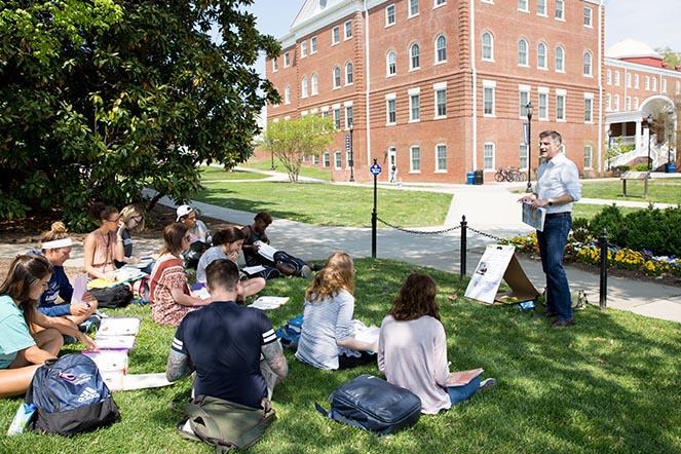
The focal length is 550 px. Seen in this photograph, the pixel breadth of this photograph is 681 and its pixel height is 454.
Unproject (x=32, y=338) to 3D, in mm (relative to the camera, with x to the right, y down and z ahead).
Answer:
(-2293, 828, 4116)

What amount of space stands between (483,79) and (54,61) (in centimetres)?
2905

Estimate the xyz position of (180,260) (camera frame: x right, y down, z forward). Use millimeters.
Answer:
(-1713, 356, 5908)

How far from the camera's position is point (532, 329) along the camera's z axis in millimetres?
6069

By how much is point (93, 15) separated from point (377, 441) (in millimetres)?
10724

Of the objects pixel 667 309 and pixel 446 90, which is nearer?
pixel 667 309

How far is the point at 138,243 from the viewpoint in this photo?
40.1 ft

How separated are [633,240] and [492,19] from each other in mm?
29873

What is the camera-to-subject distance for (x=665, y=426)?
12.8 feet

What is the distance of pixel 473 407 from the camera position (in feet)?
13.7

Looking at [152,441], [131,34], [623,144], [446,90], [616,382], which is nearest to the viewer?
[152,441]

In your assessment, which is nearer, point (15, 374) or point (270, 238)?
point (15, 374)

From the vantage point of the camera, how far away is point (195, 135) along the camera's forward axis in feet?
45.4

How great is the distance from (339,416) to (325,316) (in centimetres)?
113

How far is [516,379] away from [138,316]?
4285mm

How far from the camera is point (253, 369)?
12.3 ft

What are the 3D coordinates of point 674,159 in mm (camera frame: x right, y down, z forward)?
(28301, -5712, 47072)

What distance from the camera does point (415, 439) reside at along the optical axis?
3735 mm

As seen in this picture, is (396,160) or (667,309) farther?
(396,160)

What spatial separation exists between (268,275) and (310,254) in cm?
256

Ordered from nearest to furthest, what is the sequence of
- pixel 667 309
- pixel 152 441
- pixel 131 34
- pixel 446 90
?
pixel 152 441
pixel 667 309
pixel 131 34
pixel 446 90

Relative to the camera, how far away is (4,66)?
450 inches

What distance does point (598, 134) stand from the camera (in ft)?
142
